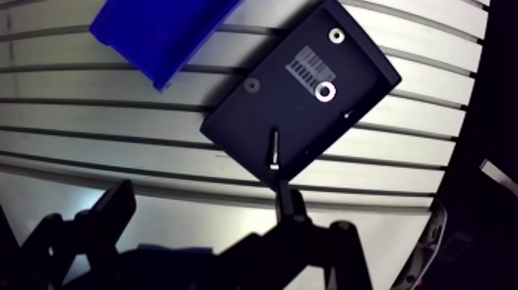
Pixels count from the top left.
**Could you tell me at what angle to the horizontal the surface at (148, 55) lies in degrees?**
67°

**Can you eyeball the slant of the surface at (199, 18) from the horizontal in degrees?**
2°

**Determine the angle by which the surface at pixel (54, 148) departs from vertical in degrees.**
90°

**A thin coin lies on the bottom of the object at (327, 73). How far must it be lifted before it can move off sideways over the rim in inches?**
1 inch

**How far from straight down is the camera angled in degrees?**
26°

